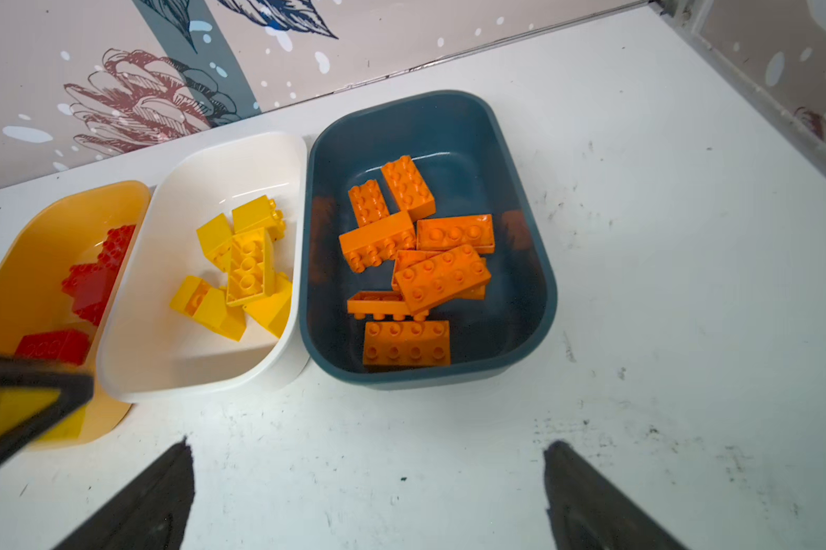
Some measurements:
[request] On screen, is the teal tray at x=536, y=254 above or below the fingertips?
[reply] above
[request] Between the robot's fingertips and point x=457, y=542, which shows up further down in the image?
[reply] point x=457, y=542
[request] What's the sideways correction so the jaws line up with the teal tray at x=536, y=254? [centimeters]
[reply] 10.5 to the right
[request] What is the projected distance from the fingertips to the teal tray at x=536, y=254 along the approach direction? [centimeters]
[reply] 14.0
